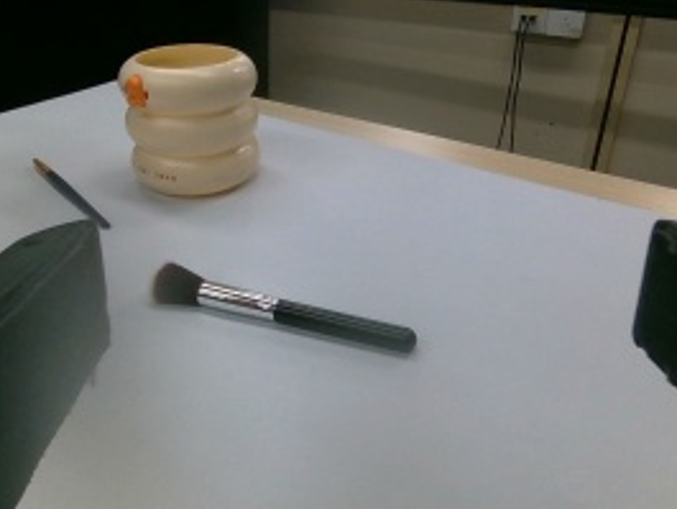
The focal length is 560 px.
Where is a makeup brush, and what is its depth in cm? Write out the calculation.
Pixel: (284, 310)
Endpoints: (154, 281), (414, 335)
Apparent size = √((414 - 154)² + (335 - 281)²) = 266 px
True size ≈ 14.3 cm
Depth = focal length · true size / apparent size = 560 · 14.3 / 266 = 30.1 cm
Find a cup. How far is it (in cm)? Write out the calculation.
Pixel: (192, 118)
Endpoints: (125, 122), (255, 118)
Apparent size = √((255 - 125)² + (122 - 118)²) = 130 px
True size ≈ 9.6 cm
Depth = focal length · true size / apparent size = 560 · 9.6 / 130 = 41.4 cm
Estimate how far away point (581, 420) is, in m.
0.24
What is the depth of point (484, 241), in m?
0.37
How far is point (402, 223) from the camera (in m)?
0.39
